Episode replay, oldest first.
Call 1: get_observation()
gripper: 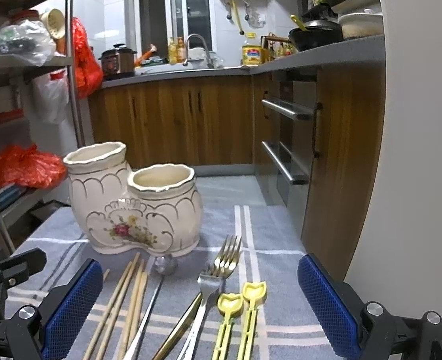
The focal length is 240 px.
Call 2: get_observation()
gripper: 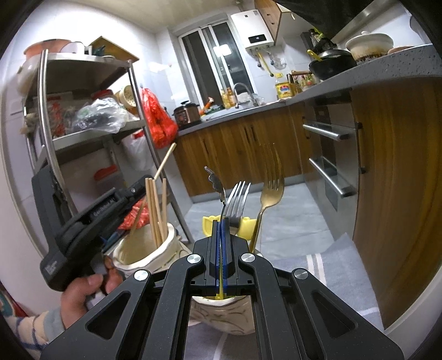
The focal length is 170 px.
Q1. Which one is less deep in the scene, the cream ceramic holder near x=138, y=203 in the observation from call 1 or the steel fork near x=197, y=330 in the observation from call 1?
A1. The steel fork.

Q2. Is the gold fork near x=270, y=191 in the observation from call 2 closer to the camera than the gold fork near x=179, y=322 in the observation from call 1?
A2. Yep.

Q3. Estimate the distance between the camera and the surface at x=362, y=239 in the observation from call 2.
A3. 40.5cm.

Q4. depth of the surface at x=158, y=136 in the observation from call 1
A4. 169.7cm.

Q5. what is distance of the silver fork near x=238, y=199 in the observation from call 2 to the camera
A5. 18.4cm.

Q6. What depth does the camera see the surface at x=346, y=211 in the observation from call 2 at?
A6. 55.3cm.

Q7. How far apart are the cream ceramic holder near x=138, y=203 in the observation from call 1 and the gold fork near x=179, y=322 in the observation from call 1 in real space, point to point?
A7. 13.7cm.

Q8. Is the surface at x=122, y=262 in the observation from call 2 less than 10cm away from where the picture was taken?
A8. Nope.

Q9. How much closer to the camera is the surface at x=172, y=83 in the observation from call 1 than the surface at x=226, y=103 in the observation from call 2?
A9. 36.2cm.

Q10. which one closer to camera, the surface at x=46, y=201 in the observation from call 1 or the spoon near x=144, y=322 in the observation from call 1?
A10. The spoon near x=144, y=322 in the observation from call 1.

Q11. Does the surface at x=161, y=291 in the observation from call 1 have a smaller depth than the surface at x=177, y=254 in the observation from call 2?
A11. Nope.

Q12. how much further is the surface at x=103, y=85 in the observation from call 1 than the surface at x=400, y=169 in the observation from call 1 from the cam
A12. 132.5cm.

